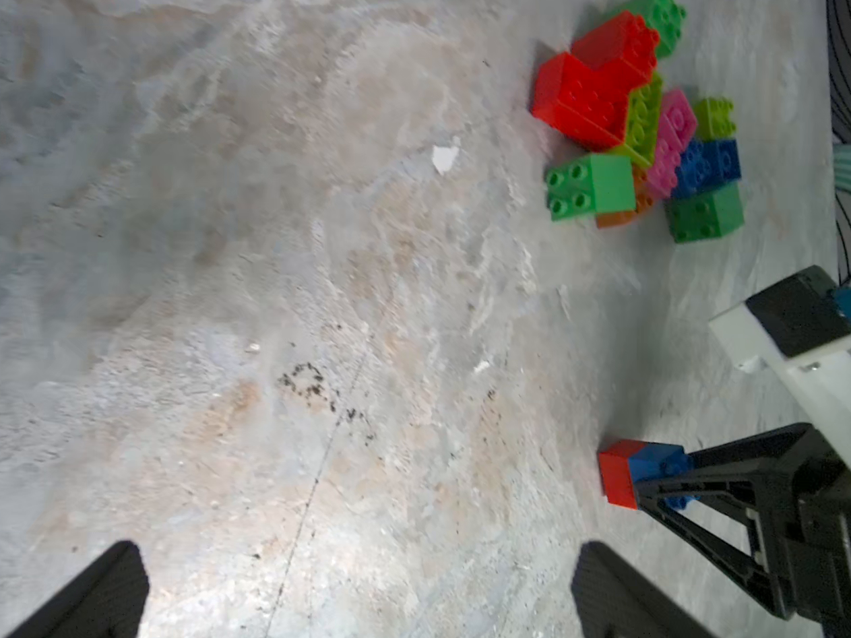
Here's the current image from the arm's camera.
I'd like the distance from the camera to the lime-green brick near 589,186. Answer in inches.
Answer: Roughly 10.6 in from the viewpoint.
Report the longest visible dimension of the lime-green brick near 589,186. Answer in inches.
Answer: 2.0 in end to end.
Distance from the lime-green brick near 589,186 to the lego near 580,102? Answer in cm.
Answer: About 5.1 cm.
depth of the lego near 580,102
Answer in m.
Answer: It's about 0.279 m away.
